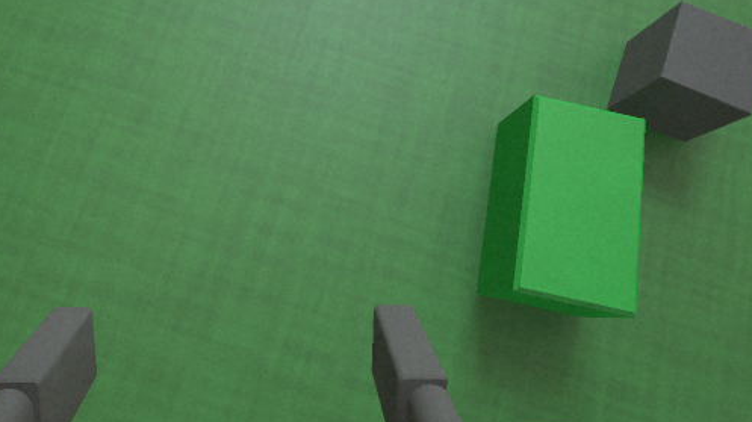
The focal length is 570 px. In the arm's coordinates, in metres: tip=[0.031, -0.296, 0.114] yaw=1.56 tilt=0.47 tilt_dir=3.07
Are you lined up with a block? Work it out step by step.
Block: pixel (565, 211)
Where the gripper would land: (245, 329)
Gap right in the image ≈ 0.096 m
Gap up in the image ≈ 0.034 m
Image right, in the arm's axes = (cos(yaw), sin(yaw)) = (cos(1.56), sin(1.56)) = (0.011, 1.000)
Image up, in the arm's axes = (-sin(yaw), cos(yaw)) = (-1.000, 0.011)
Move = gap right × image right + gap up × image up = 0.096 × (0.011, 1.000) + 0.034 × (-1.000, 0.011) = (-0.033, 0.096) m
Target = tip + move = (0.031, -0.296) + (-0.033, 0.096) = (-0.002, -0.200) m
Length of the move = √((-0.033)² + 0.096²) = 0.102 m
Lined up (within 0.02 m)? 0.102 ≥ 0.02, so no
